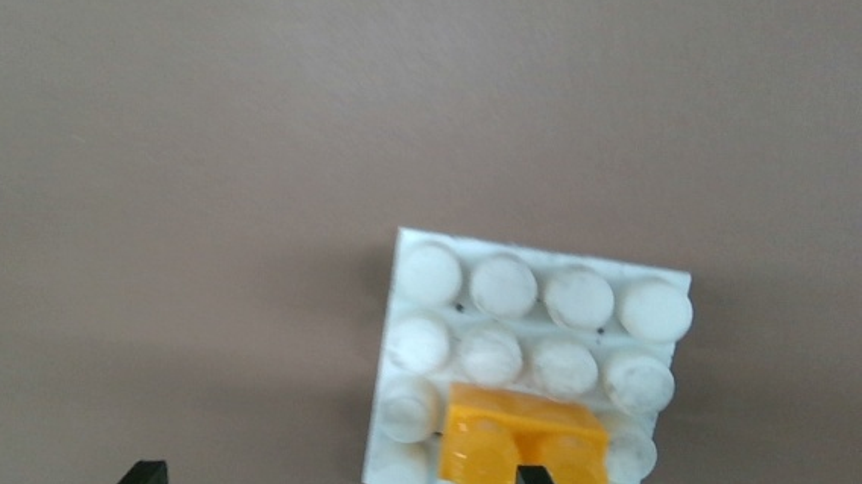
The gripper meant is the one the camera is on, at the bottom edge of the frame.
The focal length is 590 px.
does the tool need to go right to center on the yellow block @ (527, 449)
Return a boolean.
true
